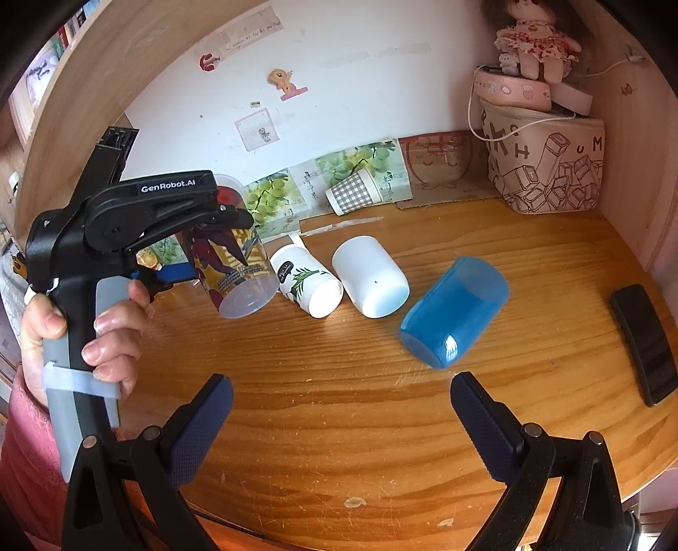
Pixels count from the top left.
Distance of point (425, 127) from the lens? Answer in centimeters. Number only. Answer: 36.4
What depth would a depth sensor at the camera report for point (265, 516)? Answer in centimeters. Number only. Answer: 18.6
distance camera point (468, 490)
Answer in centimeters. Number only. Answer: 15.5
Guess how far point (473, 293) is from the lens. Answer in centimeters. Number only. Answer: 20.8
